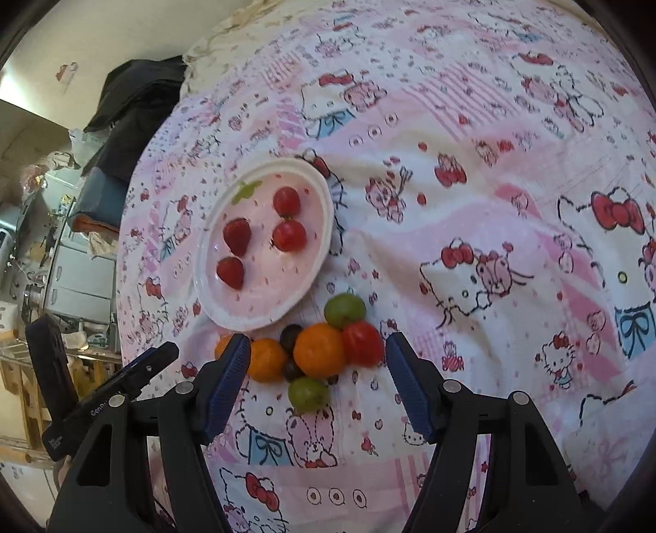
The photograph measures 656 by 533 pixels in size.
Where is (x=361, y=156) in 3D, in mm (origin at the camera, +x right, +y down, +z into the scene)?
(42, -111, 221)

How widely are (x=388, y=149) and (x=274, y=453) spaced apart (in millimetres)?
297

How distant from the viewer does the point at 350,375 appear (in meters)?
0.186

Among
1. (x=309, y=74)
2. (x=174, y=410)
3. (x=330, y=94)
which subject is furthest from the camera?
(x=309, y=74)

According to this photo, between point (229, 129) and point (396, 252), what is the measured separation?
1.290 feet

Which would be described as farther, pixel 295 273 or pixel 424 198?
pixel 295 273

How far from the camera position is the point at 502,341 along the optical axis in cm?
12.7

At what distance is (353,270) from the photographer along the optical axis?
0.212m

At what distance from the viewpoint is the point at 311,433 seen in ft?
0.586

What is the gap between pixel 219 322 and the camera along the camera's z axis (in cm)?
25.3

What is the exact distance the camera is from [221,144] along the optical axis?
38.9 centimetres

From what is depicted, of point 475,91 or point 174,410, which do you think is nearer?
point 174,410

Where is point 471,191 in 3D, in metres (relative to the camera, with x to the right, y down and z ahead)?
(0.124, -0.066, 0.169)

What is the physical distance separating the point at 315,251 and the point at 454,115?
0.186 meters

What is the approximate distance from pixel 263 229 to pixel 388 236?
15.6cm

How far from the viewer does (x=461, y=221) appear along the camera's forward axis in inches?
6.44

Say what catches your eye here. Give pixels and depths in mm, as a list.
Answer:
- plate [204, 262]: 307 mm
- bedsheet [492, 229]: 141 mm

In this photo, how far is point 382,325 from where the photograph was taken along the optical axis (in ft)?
0.620
